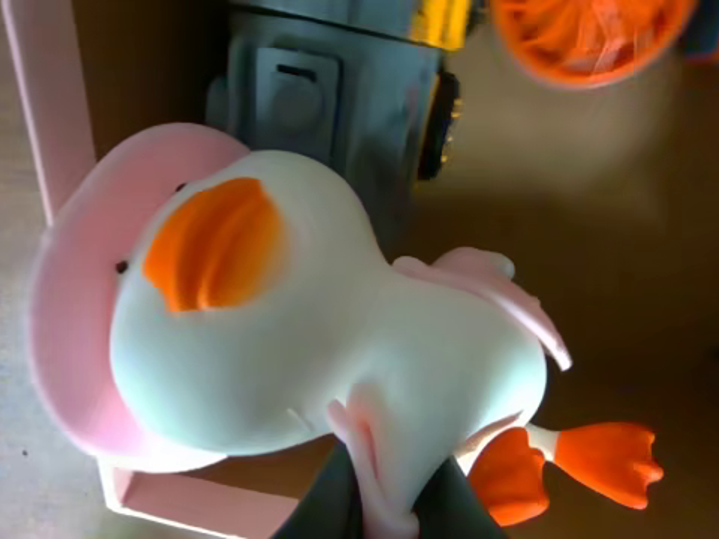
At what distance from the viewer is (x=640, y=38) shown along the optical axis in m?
0.12

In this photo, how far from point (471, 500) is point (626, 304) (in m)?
0.14

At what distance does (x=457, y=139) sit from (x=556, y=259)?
0.186ft

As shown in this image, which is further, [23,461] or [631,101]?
[23,461]

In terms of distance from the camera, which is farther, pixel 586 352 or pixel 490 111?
pixel 586 352

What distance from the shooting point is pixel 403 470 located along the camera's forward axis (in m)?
0.07

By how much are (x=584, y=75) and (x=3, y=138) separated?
22.9 centimetres

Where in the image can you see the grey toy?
[322,78]

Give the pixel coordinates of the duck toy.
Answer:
[289,352]

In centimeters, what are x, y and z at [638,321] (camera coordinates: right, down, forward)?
(10.5, 1.9, 17.4)

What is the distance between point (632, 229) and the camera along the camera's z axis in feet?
0.54

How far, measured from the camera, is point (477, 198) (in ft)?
0.56

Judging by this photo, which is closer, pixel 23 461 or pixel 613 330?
pixel 613 330

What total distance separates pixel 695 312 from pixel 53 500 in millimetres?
355

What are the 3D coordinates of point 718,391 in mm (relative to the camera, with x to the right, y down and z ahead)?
(138, 47, 175)

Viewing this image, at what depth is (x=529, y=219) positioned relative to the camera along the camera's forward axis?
170 millimetres

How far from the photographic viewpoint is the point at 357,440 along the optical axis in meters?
0.08

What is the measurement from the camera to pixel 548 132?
0.519ft

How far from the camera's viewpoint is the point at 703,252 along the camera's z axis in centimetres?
16.0
